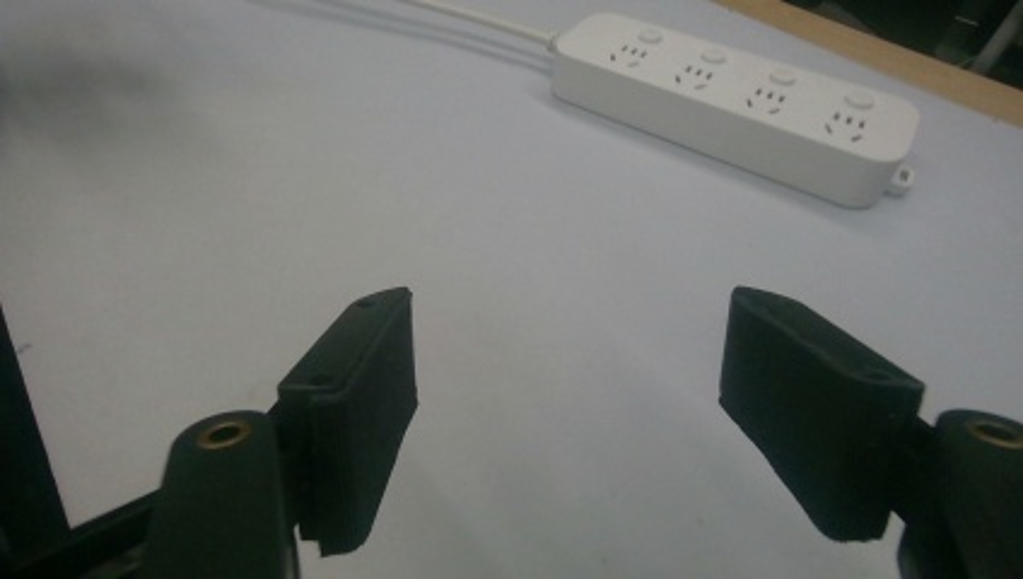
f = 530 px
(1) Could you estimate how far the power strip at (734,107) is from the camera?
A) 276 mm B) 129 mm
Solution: A
